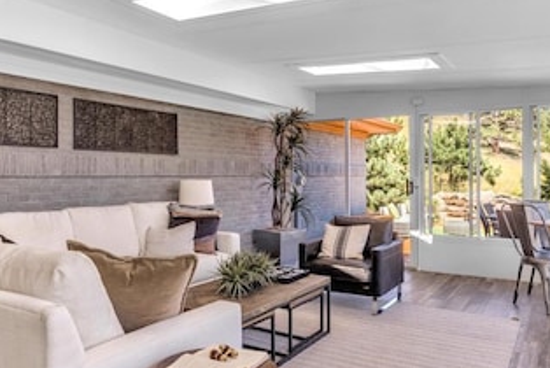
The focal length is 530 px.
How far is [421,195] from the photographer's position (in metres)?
7.69

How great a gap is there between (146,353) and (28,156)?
2829mm

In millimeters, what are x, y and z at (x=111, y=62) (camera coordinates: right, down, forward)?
(-1399, -1035, 4372)

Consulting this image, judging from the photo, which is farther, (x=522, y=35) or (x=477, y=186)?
(x=477, y=186)

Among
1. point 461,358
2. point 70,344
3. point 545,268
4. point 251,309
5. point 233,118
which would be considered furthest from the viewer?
point 233,118

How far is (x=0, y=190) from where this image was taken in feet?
13.0

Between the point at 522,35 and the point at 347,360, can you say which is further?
the point at 522,35

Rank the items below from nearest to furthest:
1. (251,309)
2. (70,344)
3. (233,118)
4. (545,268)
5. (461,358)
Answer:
(70,344) → (251,309) → (461,358) → (545,268) → (233,118)

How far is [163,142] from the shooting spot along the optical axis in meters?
5.63

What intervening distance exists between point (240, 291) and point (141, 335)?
5.63 ft

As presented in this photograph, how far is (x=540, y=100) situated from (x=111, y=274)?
651 centimetres

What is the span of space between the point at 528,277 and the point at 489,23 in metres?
3.90

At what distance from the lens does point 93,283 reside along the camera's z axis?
1.88 metres

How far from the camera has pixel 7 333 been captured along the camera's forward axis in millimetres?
1634

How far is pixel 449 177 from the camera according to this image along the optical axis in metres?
7.56

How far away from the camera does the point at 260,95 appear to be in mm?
6543

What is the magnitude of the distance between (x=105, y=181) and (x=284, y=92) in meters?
3.08

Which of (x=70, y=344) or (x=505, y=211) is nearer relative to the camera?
(x=70, y=344)

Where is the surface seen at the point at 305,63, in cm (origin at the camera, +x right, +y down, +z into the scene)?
(31, -132, 588)

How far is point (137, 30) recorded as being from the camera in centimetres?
445

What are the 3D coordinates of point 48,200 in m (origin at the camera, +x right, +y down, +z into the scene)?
(-1.94, 0.14, 4.35)

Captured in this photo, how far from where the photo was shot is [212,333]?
7.60 ft

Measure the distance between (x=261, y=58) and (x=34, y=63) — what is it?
236 cm
